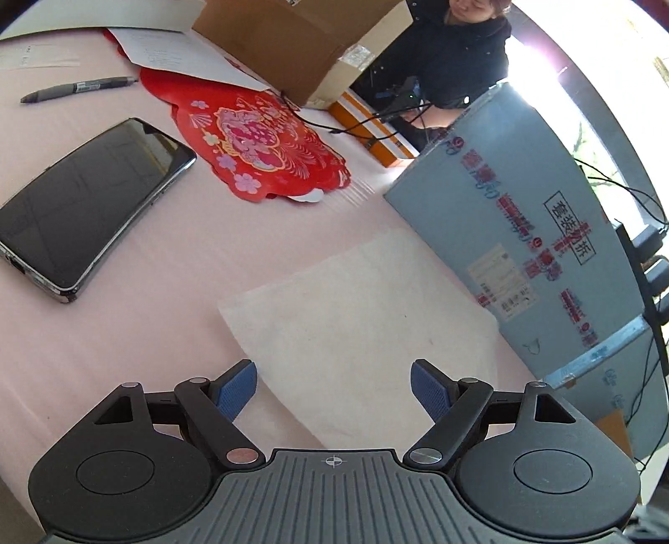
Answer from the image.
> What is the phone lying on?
a pale pink table surface
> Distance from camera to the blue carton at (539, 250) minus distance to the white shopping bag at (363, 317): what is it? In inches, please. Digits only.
6
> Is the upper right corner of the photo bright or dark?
bright
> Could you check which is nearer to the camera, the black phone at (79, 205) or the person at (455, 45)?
black phone
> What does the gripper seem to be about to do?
handle the flat white sheet
